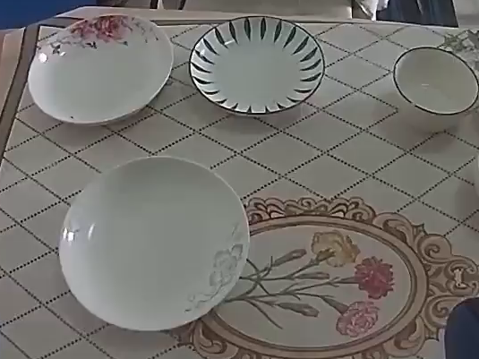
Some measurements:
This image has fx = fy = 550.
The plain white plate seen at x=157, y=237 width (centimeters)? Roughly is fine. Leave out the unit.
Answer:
21
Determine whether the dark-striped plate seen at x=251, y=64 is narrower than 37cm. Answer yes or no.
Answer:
Yes
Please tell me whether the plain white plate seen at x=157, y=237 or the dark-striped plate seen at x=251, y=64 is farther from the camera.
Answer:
dark-striped plate
